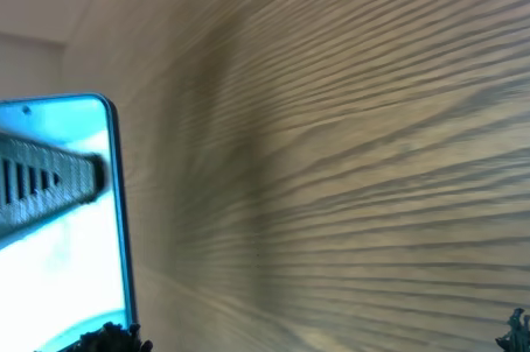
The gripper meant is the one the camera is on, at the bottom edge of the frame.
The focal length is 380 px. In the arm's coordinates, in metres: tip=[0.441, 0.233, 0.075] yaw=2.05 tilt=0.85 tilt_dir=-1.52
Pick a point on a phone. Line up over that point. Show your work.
Phone: pixel (43, 286)
Going straight down, the gripper lands at: (473, 278)
Error right in the picture ≈ -0.144 m
Error up in the picture ≈ -0.010 m
Picture right, in the arm's axes = (cos(yaw), sin(yaw)) = (cos(2.05), sin(2.05)) = (-0.461, 0.887)
Picture up, in the arm's axes = (-sin(yaw), cos(yaw)) = (-0.887, -0.461)
Move = error right × picture right + error up × picture up = -0.144 × (-0.461, 0.887) + (-0.010) × (-0.887, -0.461) = (0.075, -0.123) m
Goal = tip + move = (0.441, 0.233) + (0.075, -0.123) = (0.516, 0.110) m
Distance to move = √(0.075² + (-0.123)²) = 0.144 m
Lined up before moving (within 0.02 m)? 0.144 ≥ 0.02, so no
